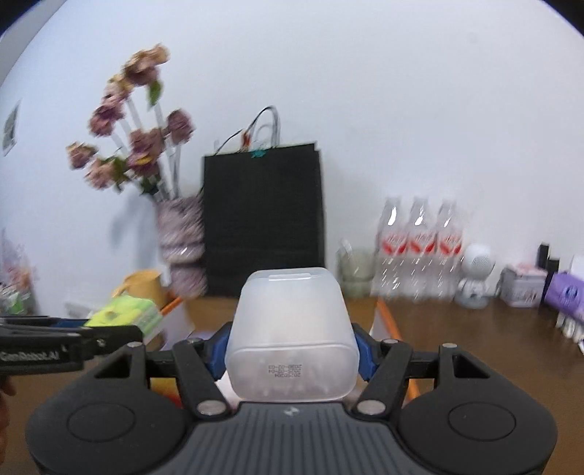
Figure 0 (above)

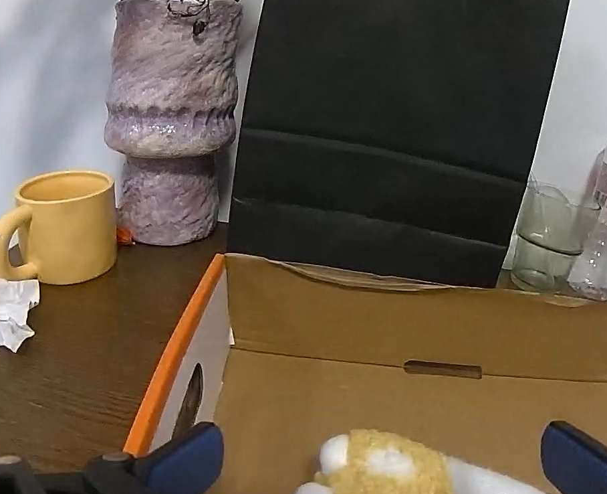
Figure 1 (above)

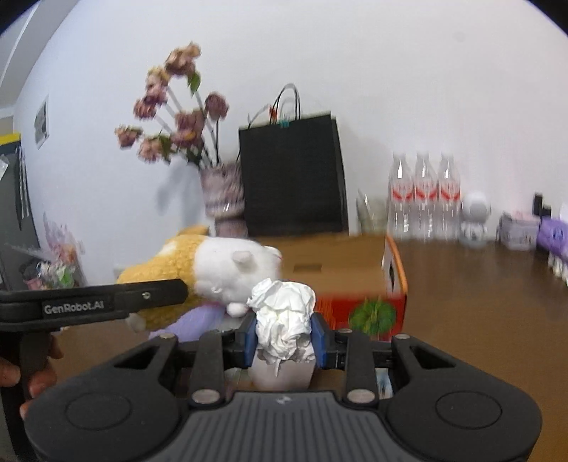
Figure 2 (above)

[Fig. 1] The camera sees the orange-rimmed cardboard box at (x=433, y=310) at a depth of 32.6 cm.
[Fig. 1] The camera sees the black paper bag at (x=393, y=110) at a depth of 40.6 cm.
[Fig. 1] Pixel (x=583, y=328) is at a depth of 32.5 cm.
